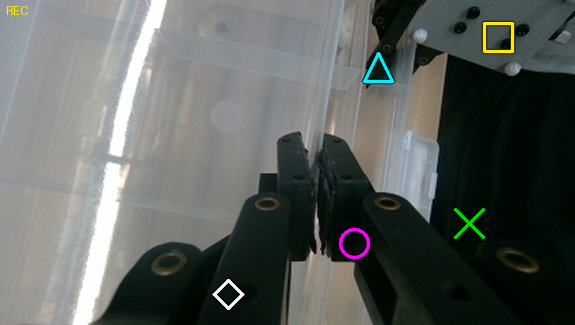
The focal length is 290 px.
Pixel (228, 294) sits 5.0 cm from the camera.
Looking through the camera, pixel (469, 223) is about 30.0 cm away.
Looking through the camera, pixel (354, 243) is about 8.6 cm away.
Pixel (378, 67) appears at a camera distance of 21.5 cm.
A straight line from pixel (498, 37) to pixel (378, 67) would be 8.8 cm long.
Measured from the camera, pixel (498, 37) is 13.2 cm away.
